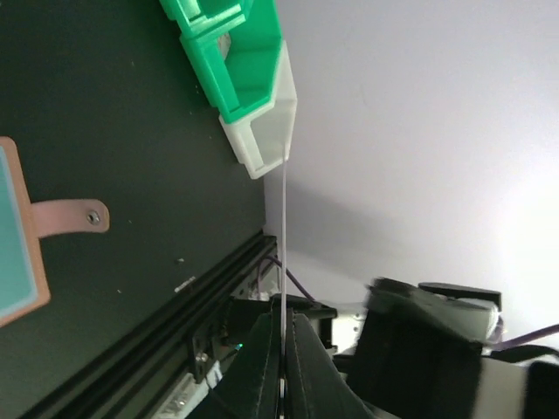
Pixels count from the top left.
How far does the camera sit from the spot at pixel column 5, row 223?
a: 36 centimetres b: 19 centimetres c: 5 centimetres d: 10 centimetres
b: 19 centimetres
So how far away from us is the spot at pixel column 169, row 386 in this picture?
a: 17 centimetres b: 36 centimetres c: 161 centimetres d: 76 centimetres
b: 36 centimetres
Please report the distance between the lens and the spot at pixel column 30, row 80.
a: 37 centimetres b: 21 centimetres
b: 21 centimetres
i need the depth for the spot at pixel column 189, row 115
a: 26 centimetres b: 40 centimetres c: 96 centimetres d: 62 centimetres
b: 40 centimetres
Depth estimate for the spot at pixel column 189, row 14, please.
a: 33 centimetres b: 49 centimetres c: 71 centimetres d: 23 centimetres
a: 33 centimetres
